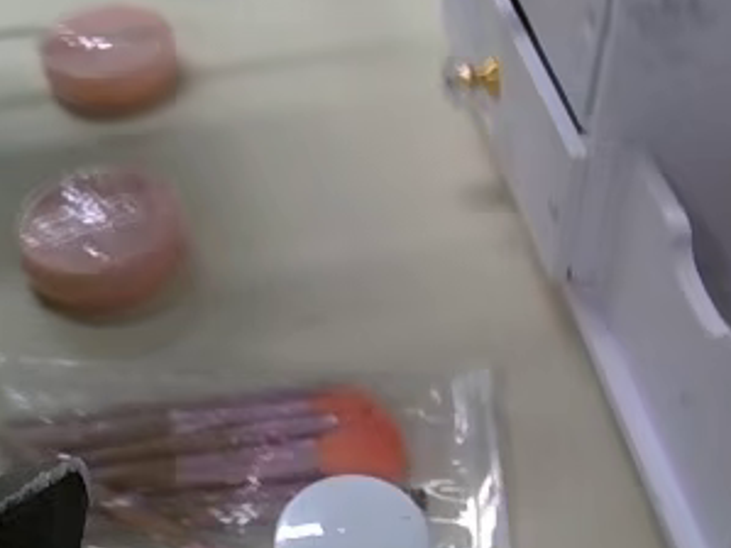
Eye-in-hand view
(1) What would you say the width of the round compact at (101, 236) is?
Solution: 5.0 centimeters
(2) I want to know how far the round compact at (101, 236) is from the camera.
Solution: 30.0 centimeters
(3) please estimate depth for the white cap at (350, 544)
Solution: 14.2 centimeters
